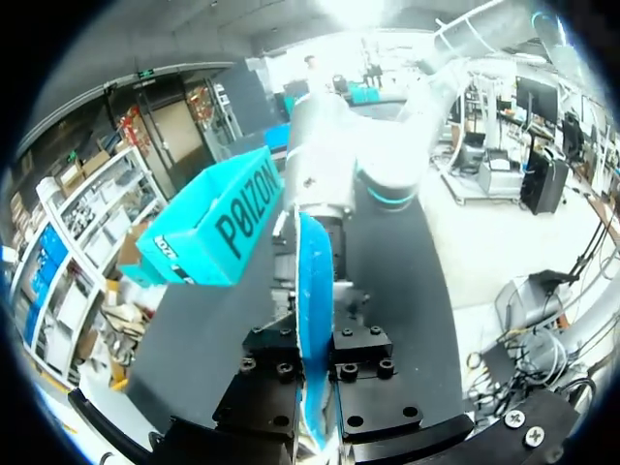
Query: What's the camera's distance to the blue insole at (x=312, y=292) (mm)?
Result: 87 mm
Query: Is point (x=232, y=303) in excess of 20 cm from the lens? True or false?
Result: true
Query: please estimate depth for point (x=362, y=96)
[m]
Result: 2.107 m
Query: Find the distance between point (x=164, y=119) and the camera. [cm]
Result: 257.3 cm
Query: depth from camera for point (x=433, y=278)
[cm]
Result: 30.8 cm
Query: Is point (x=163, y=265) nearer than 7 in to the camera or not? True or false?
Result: false
